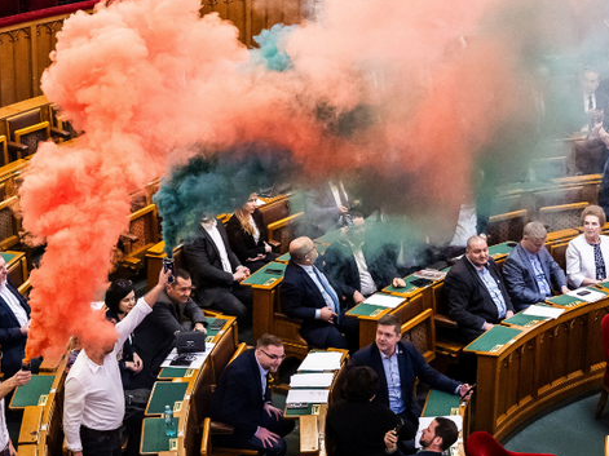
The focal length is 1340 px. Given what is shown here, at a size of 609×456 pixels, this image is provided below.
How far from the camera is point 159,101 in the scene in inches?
327

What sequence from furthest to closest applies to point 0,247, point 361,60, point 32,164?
point 0,247
point 361,60
point 32,164

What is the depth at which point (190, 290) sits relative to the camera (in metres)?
9.53

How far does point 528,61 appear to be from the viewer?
36.2 feet

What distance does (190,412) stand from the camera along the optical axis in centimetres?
877

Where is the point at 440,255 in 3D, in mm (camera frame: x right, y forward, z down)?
(1135, 11246, 226)

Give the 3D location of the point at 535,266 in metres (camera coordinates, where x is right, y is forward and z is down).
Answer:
(1.86, 10.84, 0.31)

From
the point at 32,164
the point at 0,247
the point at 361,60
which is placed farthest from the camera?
the point at 0,247

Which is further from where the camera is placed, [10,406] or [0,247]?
[0,247]

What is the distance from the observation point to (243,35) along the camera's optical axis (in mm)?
17634

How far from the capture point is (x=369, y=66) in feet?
31.5

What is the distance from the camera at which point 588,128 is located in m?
13.7

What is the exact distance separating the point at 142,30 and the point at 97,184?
1150mm

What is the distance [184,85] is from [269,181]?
134cm

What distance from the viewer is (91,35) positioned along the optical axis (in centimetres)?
811

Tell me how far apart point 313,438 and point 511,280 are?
2.96m

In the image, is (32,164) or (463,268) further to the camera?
(463,268)

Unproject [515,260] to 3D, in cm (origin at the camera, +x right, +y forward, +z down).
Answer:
(169, 1076, 26)

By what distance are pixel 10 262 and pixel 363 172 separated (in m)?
2.84

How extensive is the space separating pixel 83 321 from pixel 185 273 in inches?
66.1

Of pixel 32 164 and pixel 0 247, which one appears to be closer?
pixel 32 164

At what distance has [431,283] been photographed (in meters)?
10.4

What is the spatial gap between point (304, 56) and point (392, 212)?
6.82ft
